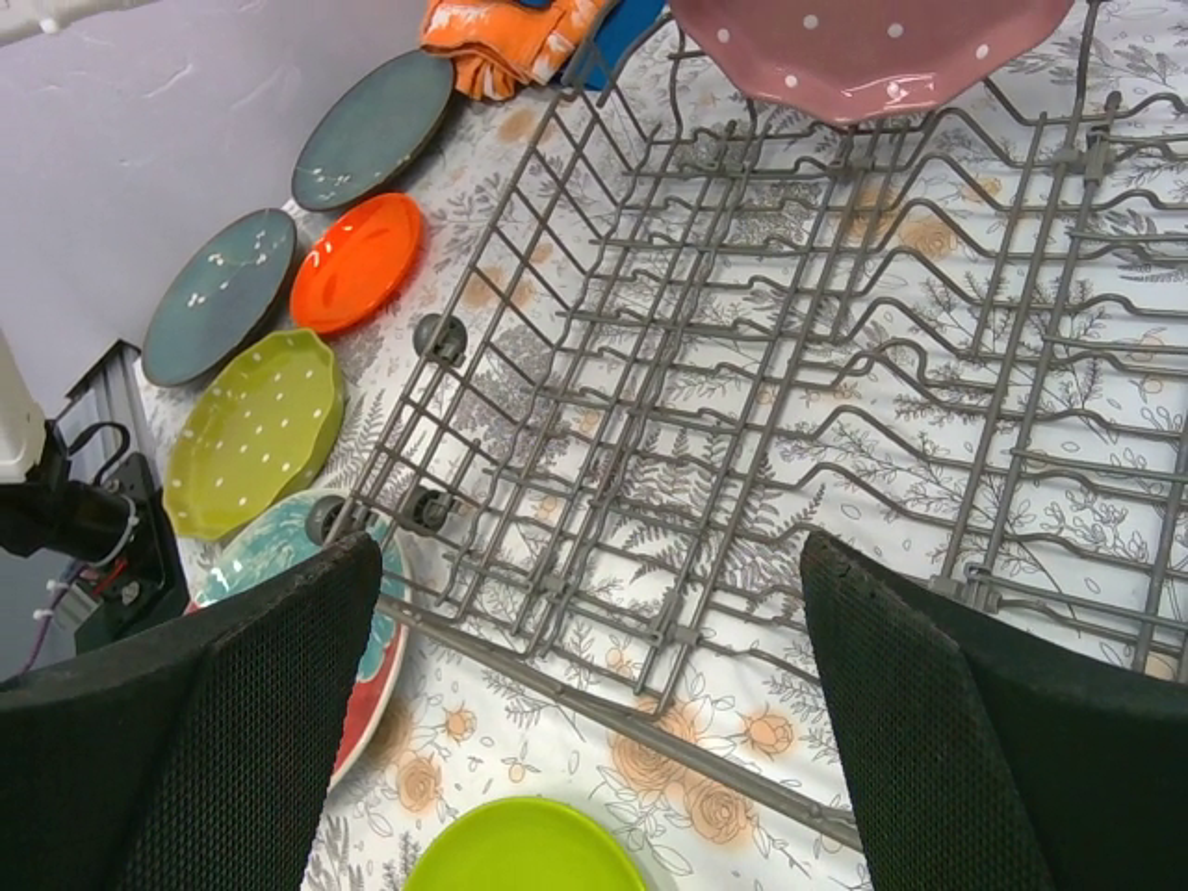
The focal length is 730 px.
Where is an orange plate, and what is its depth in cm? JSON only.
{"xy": [364, 255], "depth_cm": 66.0}
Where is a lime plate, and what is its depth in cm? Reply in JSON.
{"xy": [257, 437], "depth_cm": 61.0}
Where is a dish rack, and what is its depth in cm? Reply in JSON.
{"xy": [769, 325], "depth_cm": 41.6}
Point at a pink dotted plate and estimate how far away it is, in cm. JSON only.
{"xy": [839, 60], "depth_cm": 36.2}
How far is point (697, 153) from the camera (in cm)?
51.1
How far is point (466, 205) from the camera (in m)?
0.628
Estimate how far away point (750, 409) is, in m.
0.391
